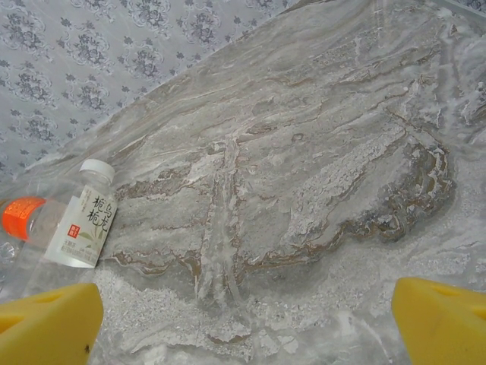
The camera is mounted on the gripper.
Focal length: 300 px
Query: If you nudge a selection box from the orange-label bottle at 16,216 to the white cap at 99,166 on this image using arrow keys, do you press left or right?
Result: Right
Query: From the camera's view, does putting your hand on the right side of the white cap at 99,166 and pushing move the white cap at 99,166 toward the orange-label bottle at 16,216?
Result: Yes
